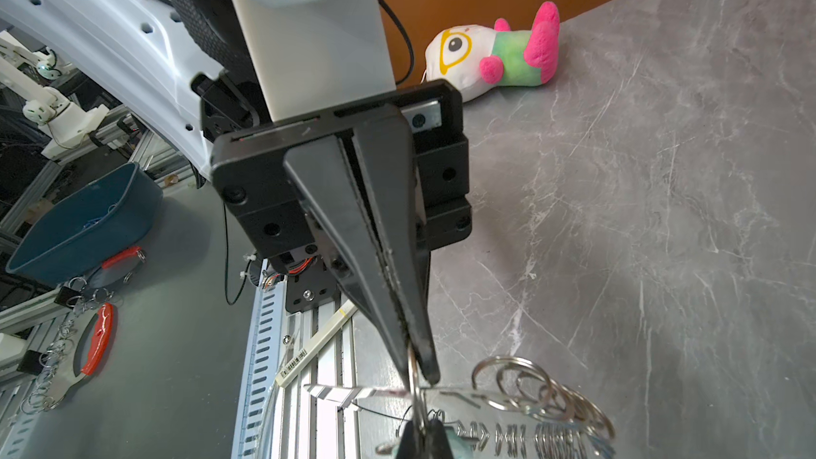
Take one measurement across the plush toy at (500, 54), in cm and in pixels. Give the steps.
Real span ≈ 18.0 cm
Opposite edges: (425, 75), (558, 39)
Span in the image = √((558 - 425)² + (75 - 39)²) = 138 px
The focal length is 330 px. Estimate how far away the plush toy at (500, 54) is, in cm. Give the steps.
Depth = focal length · real span / span in the image = 330 · 18.0 / 138 = 43.0 cm
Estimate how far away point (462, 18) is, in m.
0.568
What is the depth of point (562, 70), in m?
0.473
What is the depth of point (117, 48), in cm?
22.8
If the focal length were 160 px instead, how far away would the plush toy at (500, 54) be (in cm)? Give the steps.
Depth = focal length · real span / span in the image = 160 · 18.0 / 138 = 20.9 cm
